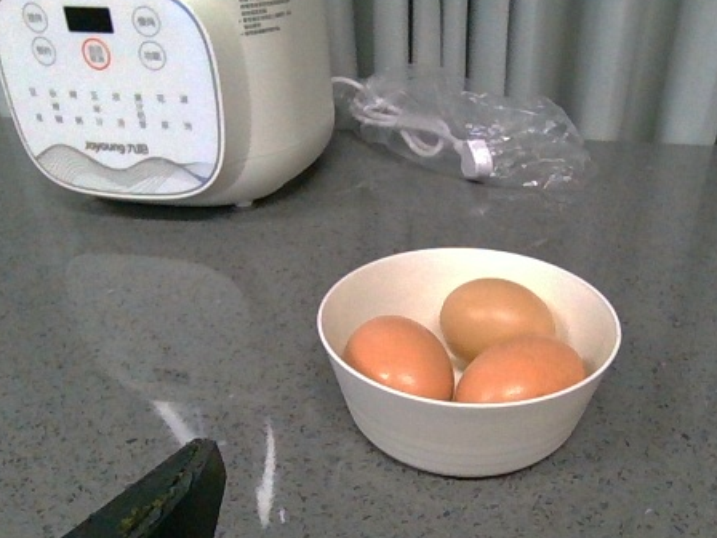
Which would the camera see as farther away: the white bowl at (466, 423) or the surface at (2, 183)? Format: JSON -> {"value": "surface at (2, 183)"}
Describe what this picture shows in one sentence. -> A white bowl holding brown eggs sits on a speckled grey countertop, with a white Joyoung kitchen appliance and a white cable in a clear plastic bag behind it.
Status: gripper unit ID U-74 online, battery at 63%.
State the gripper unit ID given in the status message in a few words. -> U-74
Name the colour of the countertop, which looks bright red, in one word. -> Grey
What is the distance between the camera and the surface at (116, 149) in mm? Format: JSON -> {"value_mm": 430}
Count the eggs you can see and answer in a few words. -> Three eggs
